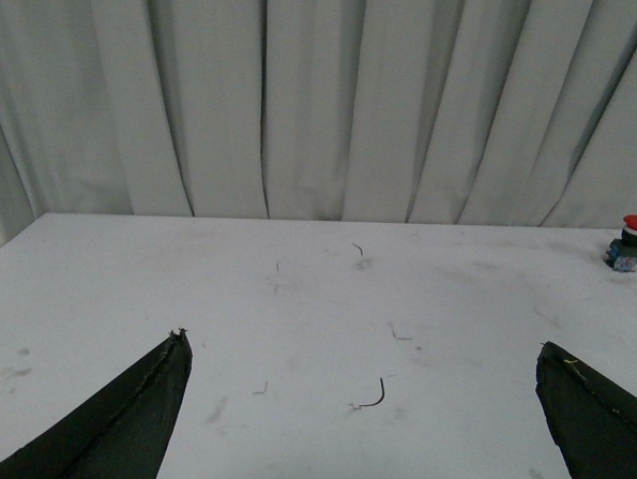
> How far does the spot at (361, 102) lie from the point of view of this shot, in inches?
Roughly 22.6 inches
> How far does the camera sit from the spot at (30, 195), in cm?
Roughly 66.5 centimetres
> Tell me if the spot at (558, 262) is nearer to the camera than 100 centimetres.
Yes
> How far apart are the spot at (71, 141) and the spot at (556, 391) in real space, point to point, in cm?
Roughly 69.7 centimetres
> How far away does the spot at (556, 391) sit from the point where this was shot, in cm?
Roughly 9.1 centimetres
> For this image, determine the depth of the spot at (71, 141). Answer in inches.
Roughly 24.6 inches
